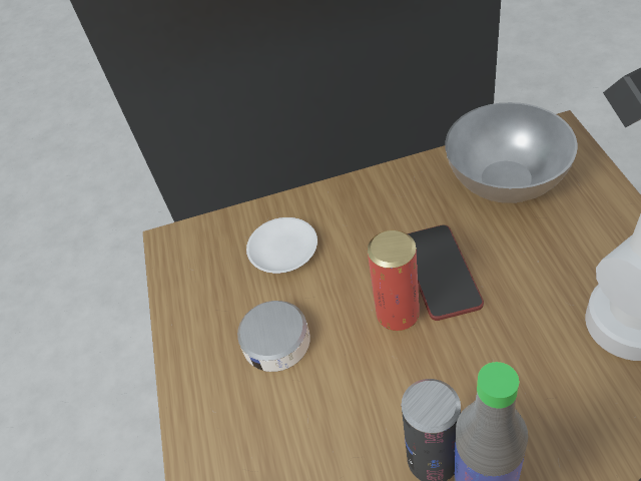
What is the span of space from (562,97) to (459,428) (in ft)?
5.518

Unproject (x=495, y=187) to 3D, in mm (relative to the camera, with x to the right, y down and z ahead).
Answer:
(223, -67, 836)

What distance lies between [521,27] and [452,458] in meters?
1.968

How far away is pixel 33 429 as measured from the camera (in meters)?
1.531

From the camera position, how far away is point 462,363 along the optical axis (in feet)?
2.495

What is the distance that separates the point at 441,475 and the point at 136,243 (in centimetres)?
139.5

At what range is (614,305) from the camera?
698 mm

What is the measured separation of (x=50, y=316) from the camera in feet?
5.720

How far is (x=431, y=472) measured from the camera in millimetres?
649

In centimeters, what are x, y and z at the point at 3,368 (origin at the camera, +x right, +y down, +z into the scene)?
(-80.4, 32.4, 165.6)

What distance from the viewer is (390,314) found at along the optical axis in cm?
77.1

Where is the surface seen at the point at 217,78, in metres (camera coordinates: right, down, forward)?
(-0.179, -0.282, 1.140)

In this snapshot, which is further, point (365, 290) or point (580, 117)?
point (580, 117)

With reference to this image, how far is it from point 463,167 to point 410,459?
0.440 meters

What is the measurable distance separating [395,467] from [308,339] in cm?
18.4

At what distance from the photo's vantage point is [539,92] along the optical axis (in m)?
2.037

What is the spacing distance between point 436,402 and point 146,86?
0.777 meters

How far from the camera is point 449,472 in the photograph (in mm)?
659

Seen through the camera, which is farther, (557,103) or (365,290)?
(557,103)

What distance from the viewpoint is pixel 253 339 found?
78.1cm
